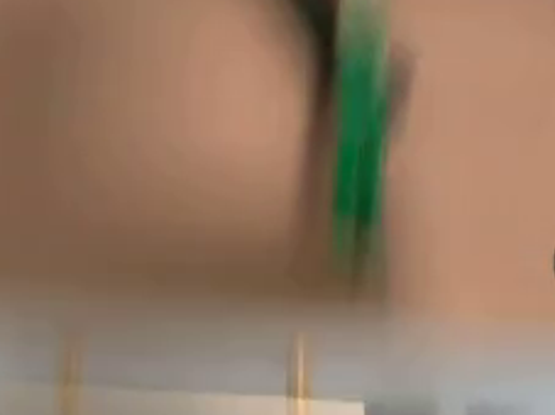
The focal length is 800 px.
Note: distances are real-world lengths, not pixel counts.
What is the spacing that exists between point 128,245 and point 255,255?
0.040 m

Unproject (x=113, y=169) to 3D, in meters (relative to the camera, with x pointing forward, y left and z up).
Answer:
(0.260, 0.055, 0.012)

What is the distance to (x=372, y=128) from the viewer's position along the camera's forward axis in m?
0.276

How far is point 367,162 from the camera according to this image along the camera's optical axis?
27.2 centimetres

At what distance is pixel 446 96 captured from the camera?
0.299 m

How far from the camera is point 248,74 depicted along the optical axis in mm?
289

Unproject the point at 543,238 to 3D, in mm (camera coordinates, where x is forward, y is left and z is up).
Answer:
(275, -87, -10)

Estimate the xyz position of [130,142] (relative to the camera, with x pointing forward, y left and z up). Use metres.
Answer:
(0.267, 0.050, 0.022)

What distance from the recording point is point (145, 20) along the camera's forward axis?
0.293 metres

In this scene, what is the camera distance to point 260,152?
0.273 meters

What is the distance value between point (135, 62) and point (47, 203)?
0.065 meters

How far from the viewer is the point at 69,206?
0.251 metres

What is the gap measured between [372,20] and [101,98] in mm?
106

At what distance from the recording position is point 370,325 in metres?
0.255

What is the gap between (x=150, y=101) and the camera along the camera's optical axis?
27.7 cm

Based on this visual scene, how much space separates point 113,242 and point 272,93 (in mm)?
81
